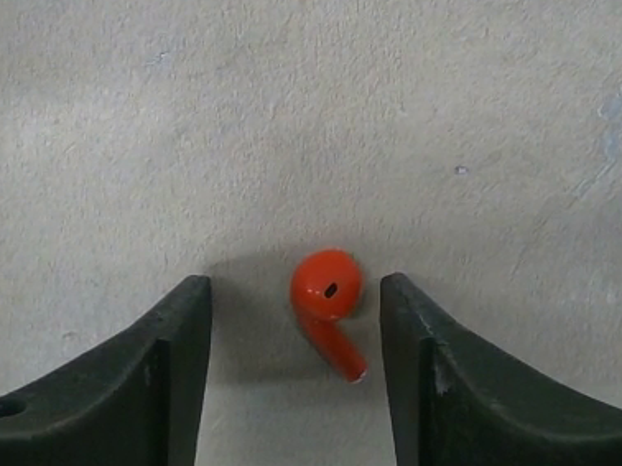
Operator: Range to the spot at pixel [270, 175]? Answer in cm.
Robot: 14.7 centimetres
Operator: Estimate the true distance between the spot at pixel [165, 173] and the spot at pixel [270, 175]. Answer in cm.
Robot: 2.4 centimetres
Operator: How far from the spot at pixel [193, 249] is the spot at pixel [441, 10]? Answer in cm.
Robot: 7.7 centimetres
